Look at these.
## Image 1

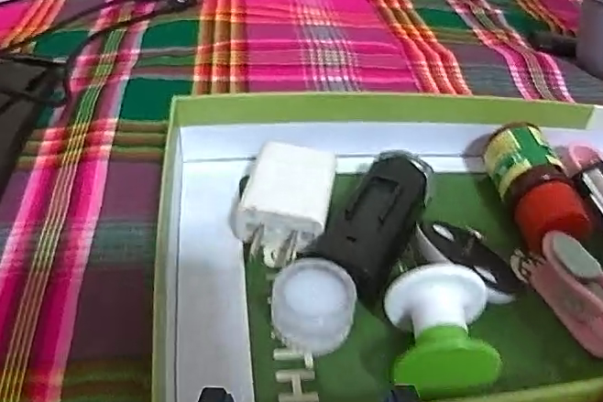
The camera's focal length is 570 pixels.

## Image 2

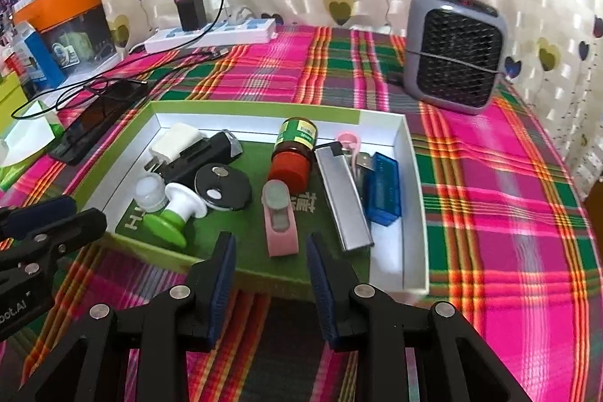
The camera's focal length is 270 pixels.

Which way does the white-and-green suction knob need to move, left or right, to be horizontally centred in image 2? Right.
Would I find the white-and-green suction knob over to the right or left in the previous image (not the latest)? Right.
